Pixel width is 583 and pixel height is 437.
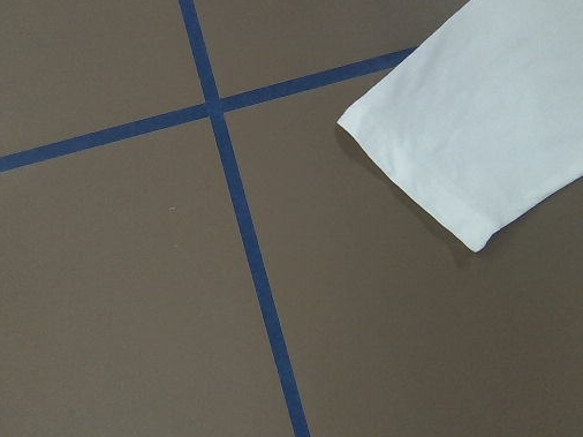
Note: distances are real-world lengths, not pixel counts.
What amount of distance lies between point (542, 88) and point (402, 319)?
0.611 feet

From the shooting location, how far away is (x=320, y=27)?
37.0 cm

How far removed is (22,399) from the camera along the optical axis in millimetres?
357

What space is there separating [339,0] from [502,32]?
0.378 ft

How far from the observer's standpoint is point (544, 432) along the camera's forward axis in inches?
14.67

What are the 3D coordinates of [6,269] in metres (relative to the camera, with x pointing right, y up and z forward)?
(-0.194, -0.035, 0.358)

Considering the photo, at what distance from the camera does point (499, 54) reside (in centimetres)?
37.4

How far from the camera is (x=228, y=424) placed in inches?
14.30

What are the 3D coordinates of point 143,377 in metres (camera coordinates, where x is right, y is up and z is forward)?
(-0.100, -0.108, 0.361)

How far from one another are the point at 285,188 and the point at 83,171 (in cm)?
13.9

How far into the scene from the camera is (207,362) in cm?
36.3

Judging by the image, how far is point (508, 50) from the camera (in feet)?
1.228

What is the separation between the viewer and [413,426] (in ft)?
1.210

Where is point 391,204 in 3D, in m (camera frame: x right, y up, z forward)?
(0.068, 0.010, 0.370)

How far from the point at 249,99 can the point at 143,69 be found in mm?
76

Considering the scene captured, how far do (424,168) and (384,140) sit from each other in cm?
3.4

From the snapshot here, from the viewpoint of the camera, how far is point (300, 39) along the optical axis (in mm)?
369

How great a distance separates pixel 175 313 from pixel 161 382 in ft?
0.155
